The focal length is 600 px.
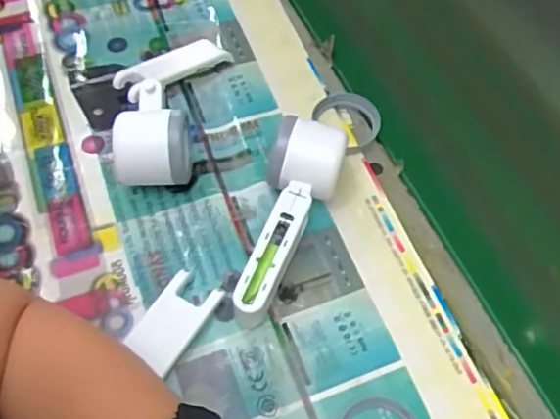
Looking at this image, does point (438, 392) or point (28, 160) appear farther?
point (28, 160)

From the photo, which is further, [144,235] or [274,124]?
[274,124]

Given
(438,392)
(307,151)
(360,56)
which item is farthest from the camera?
(360,56)

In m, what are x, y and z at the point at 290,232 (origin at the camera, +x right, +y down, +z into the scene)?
(0.007, 0.017, 0.431)

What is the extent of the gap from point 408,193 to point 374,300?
106 millimetres

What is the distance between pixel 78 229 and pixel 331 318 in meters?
0.206

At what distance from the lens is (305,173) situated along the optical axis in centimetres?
45.9

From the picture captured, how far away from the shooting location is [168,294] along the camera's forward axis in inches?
17.12

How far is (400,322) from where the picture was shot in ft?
1.459

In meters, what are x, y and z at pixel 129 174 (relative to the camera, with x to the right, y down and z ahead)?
(-0.117, -0.027, 0.468)

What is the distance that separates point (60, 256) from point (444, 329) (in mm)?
292

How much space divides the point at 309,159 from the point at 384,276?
4.23 inches

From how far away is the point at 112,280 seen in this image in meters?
0.445

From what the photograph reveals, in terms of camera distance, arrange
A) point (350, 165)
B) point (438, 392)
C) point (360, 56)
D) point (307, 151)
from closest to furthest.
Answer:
1. point (438, 392)
2. point (307, 151)
3. point (350, 165)
4. point (360, 56)

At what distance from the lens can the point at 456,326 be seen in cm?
44.4

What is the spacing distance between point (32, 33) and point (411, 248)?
396 mm

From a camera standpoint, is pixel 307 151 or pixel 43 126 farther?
pixel 43 126

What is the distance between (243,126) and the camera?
0.529 metres

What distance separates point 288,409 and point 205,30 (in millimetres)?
365

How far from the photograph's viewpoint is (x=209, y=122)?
530 mm

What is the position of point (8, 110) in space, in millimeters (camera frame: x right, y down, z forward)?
(-234, -86, 516)

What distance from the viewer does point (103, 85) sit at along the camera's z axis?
535mm

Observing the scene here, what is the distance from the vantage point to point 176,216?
0.480 metres
